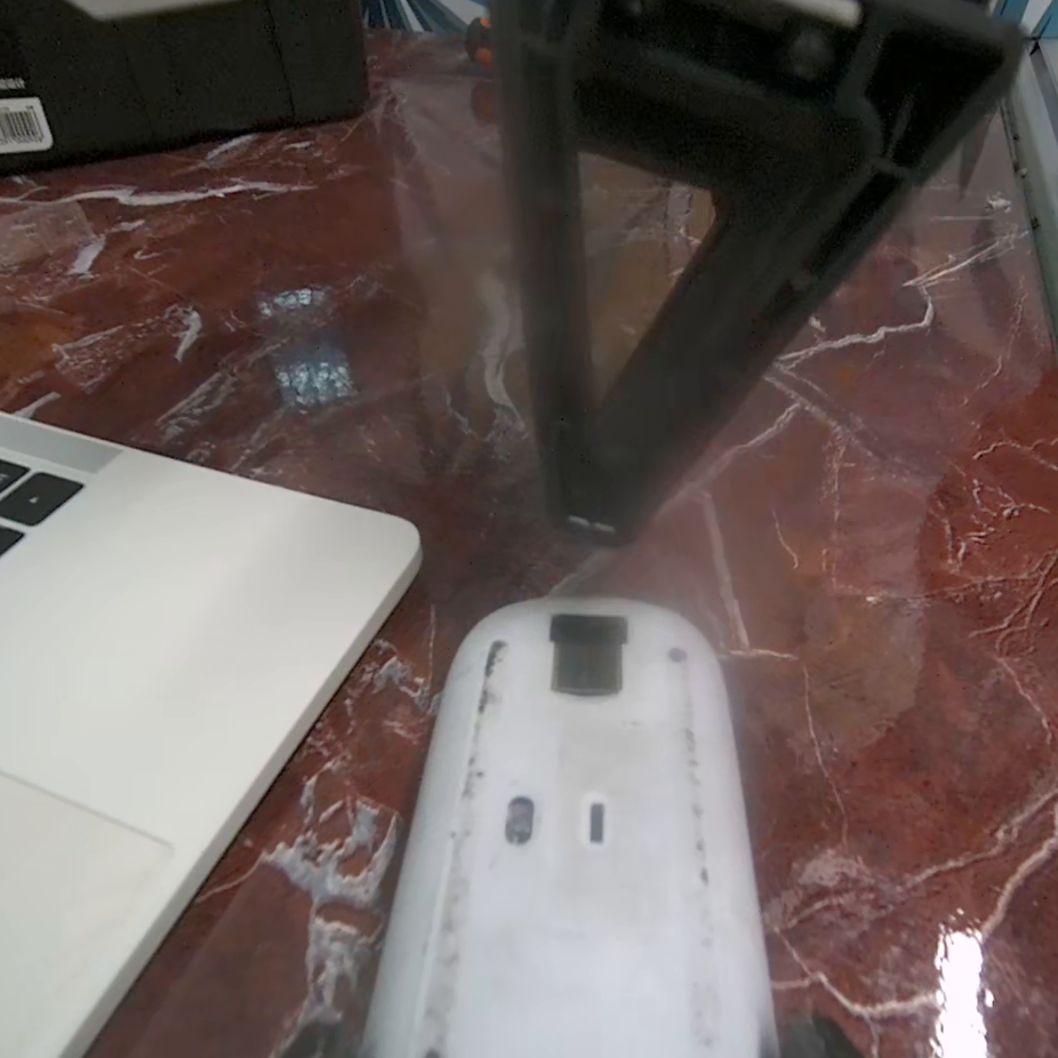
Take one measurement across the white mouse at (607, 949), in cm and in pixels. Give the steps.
True size ≈ 5.1 cm
Edge pixels: (382, 949), (764, 949)
Size in pixels = 764 - 382 = 382 px
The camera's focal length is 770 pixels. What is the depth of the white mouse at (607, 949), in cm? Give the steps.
Distance = focal length × true size / size in pixels = 770 × 5.1 / 382 = 10.3 cm
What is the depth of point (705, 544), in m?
0.19
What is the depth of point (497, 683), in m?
0.13
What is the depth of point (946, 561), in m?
0.19
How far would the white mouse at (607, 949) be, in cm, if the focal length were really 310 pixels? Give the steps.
Distance = focal length × true size / size in pixels = 310 × 5.1 / 382 = 4.1 cm
